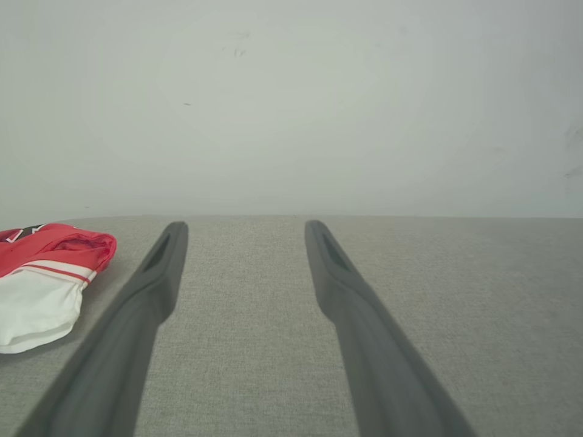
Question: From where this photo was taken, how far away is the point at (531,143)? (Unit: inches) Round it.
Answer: Roughly 27in

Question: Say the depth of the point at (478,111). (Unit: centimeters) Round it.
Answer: Roughly 64cm

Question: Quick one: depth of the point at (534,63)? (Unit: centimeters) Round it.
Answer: Roughly 61cm

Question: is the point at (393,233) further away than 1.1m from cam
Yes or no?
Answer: No

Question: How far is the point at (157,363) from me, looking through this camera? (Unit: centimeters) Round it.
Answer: Roughly 24cm

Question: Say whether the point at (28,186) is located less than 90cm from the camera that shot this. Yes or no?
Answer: Yes

